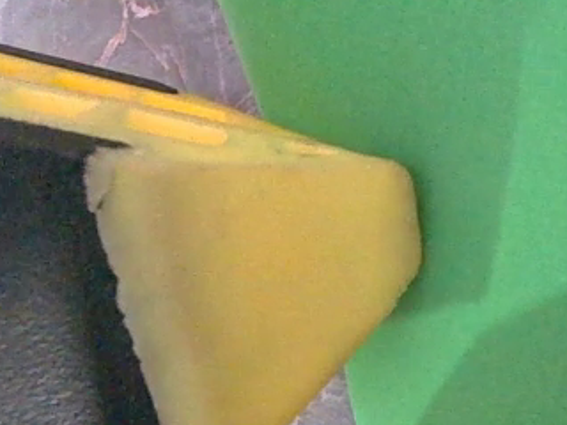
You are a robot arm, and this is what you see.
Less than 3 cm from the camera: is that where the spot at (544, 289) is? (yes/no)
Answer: No.
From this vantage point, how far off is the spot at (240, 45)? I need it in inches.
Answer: 4.4 in.
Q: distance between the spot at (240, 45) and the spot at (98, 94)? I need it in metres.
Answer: 0.031 m.
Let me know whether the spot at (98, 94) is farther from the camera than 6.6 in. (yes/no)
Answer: No.
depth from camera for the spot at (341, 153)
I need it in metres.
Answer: 0.078 m.
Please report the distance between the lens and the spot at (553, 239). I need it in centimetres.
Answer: 6.8 cm.
